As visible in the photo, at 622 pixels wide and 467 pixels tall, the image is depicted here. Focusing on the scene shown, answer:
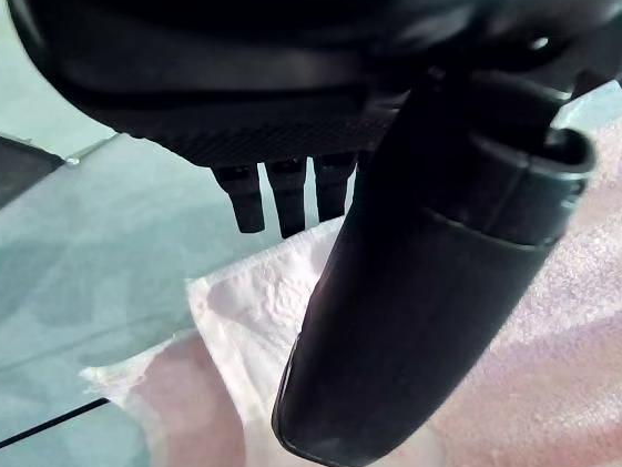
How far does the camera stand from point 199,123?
6.3cm

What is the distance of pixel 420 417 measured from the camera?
0.191ft

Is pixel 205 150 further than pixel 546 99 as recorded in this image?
Yes

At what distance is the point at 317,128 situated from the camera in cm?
6.8

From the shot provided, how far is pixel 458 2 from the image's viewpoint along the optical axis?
0.042m

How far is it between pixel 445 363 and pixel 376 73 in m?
0.046

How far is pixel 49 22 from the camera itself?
45mm

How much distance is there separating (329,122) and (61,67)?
0.042 meters

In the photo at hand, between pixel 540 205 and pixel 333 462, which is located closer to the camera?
pixel 540 205

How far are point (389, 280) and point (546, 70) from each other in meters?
0.034

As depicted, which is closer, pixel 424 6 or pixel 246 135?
pixel 424 6

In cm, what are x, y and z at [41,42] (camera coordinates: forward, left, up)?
(4.7, 3.6, 2.6)

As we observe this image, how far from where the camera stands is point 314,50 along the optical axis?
0.049m

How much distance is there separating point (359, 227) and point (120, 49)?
0.041 meters

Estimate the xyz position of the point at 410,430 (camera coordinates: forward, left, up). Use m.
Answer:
(0.061, -0.019, -0.038)

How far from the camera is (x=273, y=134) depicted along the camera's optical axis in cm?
6.9

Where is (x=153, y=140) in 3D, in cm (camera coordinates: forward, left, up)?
(6.9, 3.1, 1.8)

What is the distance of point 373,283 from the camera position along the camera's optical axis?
0.048 m

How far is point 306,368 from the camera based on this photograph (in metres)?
0.060

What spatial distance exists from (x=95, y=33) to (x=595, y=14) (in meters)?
0.062

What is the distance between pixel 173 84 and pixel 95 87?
0.036ft
